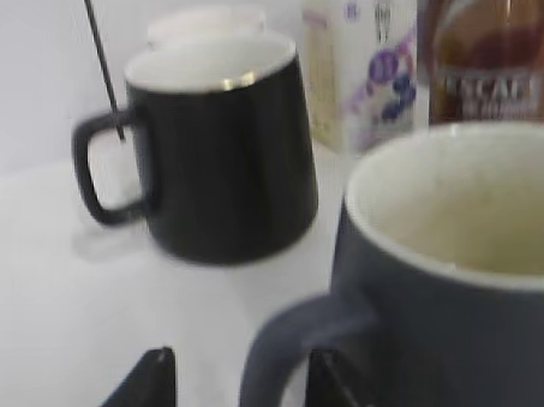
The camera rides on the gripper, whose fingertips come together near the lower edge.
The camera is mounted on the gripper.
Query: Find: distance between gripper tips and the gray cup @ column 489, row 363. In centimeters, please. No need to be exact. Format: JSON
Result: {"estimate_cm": 6}
